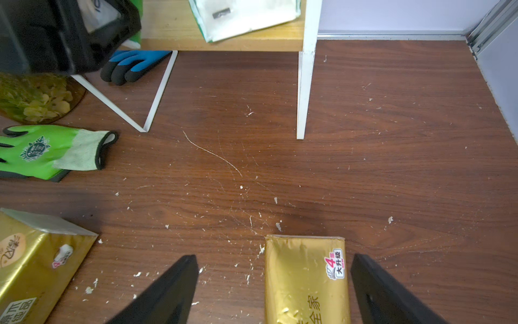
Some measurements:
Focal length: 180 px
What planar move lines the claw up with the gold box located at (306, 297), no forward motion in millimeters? 32 mm to the right / 90 mm down
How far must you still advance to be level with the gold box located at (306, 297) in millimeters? about 36 mm
